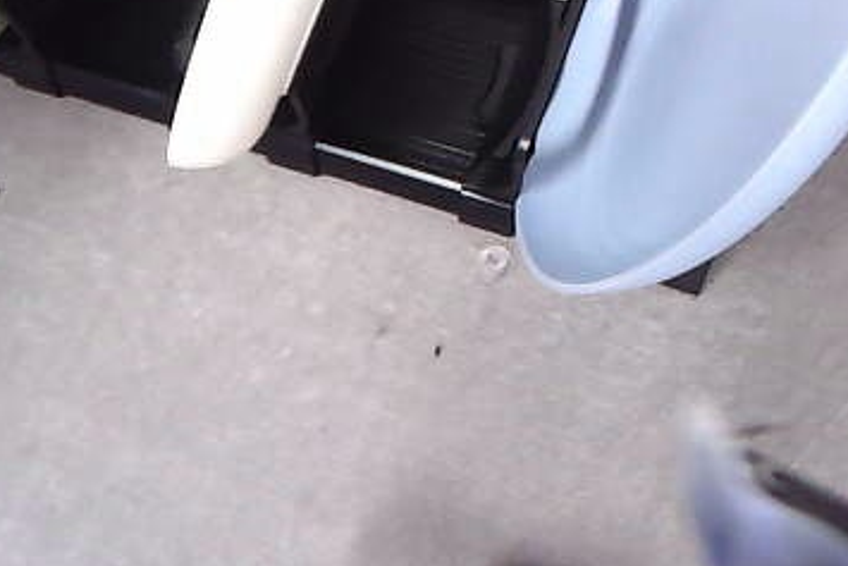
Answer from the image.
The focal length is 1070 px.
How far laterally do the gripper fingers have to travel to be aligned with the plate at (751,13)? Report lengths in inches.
right by 5.0 inches
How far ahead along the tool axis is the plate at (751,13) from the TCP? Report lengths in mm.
about 213 millimetres
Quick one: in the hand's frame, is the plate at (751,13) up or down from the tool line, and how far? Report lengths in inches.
up by 0.8 inches
